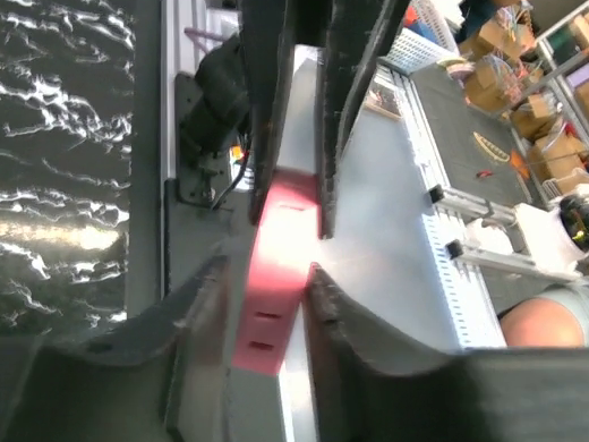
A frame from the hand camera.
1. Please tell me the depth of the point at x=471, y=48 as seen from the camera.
3614 mm
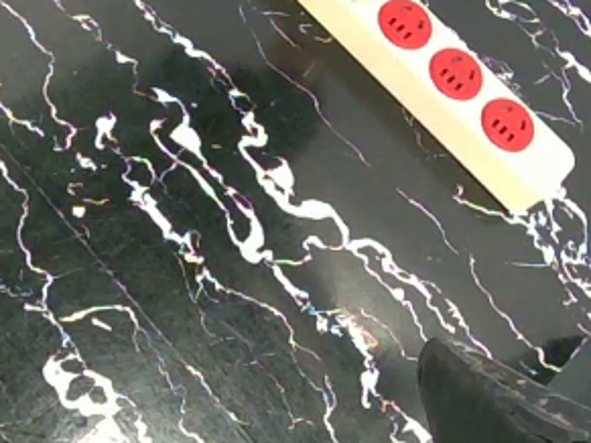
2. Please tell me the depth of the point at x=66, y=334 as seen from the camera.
402 mm
